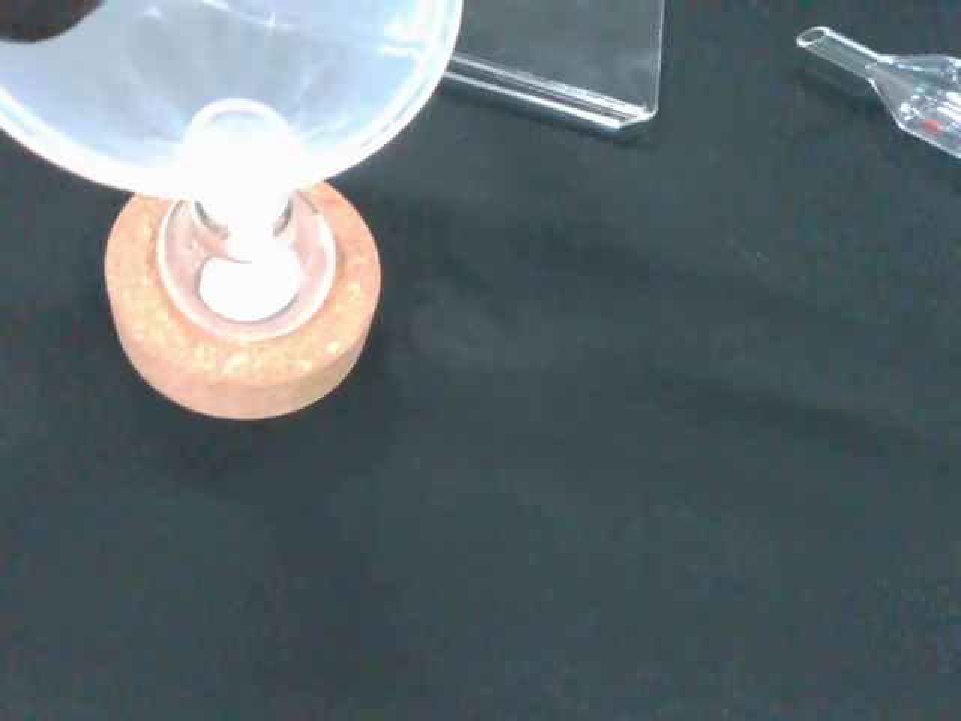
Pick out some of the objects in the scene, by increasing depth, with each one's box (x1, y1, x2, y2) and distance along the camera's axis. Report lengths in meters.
- round cork ring: [105, 183, 381, 419]; 0.260 m
- round-bottom glass flask: [158, 192, 336, 341]; 0.263 m
- clear acrylic stand: [446, 0, 665, 131]; 0.385 m
- clear glass pipette: [797, 27, 961, 158]; 0.421 m

